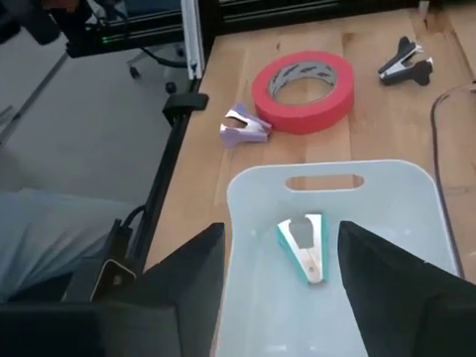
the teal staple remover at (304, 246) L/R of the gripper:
right
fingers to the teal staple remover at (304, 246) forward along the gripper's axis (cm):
12.9
